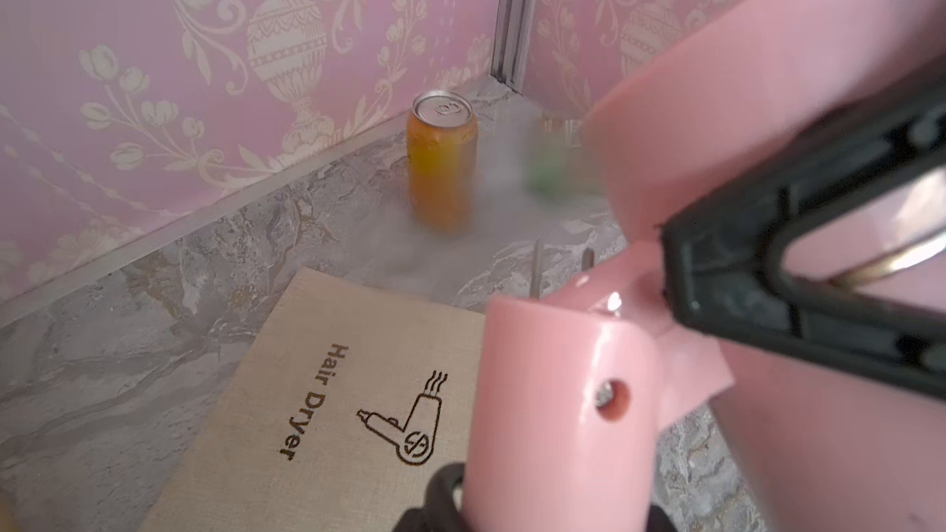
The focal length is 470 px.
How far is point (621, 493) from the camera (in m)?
0.07
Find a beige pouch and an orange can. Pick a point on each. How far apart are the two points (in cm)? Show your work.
Beige pouch: pixel (339, 420), depth ~ 35.1 cm
Orange can: pixel (440, 125), depth ~ 40.3 cm
Offset across the image ~ 23.1 cm
Depth offset = 40.3 - 35.1 = 5.2 cm
Distance = sqrt(offset across the image**2 + depth offset**2) = sqrt(23.1**2 + 5.2**2) = 23.7 cm
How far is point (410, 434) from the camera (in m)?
0.35
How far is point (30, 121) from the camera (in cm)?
33.1
